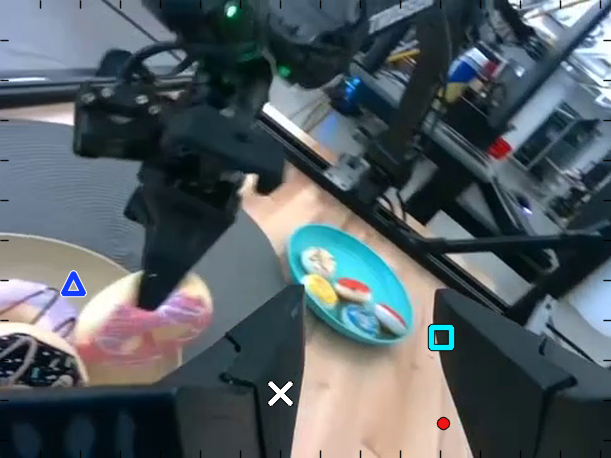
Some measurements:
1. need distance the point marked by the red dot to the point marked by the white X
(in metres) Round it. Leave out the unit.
0.47
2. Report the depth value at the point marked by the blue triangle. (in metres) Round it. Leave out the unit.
0.35
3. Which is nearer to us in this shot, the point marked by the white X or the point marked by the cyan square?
point marked by the white X
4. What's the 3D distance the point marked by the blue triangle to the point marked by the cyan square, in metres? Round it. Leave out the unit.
0.33
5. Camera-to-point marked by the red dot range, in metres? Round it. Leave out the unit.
0.47
